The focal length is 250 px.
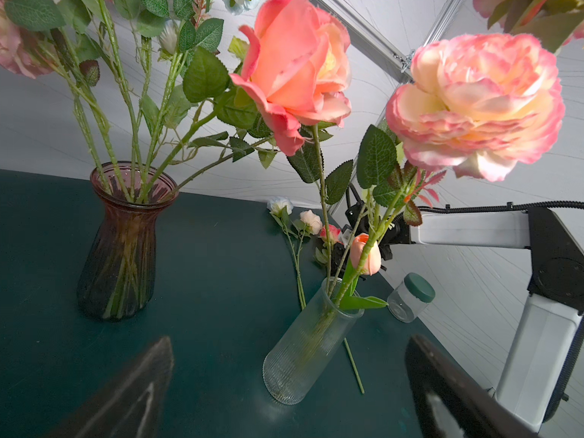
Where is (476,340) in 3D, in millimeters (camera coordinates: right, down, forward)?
(512, 315, 726)

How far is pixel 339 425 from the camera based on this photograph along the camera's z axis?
0.434 meters

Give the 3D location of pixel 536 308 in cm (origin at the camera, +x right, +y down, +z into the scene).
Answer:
(33.7, 11.5, 35.9)

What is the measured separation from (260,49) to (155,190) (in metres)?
0.291

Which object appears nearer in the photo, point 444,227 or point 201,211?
point 444,227

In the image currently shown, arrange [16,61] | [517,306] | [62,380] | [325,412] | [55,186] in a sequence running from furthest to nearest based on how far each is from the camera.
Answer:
[517,306] > [55,186] > [325,412] > [62,380] > [16,61]

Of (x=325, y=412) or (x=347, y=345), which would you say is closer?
(x=325, y=412)

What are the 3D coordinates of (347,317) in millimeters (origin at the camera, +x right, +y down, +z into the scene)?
(74, 123, 345)

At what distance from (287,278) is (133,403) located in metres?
0.582

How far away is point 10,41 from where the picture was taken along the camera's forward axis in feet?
0.679

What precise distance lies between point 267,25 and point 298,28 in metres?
0.016

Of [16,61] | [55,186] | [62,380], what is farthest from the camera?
[55,186]

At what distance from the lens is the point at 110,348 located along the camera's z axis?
36.2cm

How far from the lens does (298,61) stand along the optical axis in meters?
0.119

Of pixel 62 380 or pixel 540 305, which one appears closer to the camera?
pixel 62 380

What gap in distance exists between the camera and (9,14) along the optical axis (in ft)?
0.616

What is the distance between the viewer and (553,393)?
0.362 m

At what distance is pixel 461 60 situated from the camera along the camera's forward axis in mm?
126

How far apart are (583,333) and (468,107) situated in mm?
409

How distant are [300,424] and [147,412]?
16.03 inches

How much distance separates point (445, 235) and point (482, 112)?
15.95 inches

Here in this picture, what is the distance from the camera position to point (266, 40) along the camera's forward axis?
0.123 metres

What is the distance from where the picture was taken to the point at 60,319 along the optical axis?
360 mm
